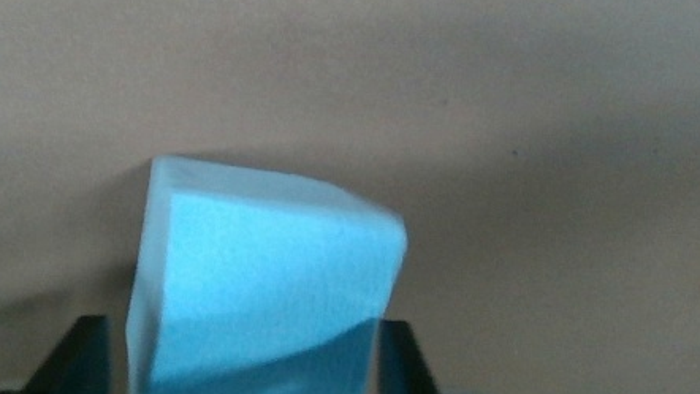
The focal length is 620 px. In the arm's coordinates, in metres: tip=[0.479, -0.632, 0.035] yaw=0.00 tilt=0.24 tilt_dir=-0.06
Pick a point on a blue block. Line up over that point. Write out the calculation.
Blue block: pixel (260, 309)
Spot straight below the gripper: (243, 368)
Offset right in the picture ≈ 0.002 m
Offset up in the picture ≈ 0.022 m
Picture right, in the arm's axes = (cos(yaw), sin(yaw)) = (cos(0.00), sin(0.00)) = (1.000, 0.000)
Picture up, in the arm's axes = (-sin(yaw), cos(yaw)) = (0.000, 1.000)
Move = offset right · picture right + offset up · picture up = 0.002 · (1.000, 0.000) + 0.022 · (0.000, 1.000) = (0.002, 0.022) m
New position = tip + move = (0.479, -0.632) + (0.002, 0.022) = (0.481, -0.610) m
Distance to move = √(0.002² + 0.022²) = 0.022 m
Lined up before moving (within 0.02 m)? 0.022 ≥ 0.02, so no
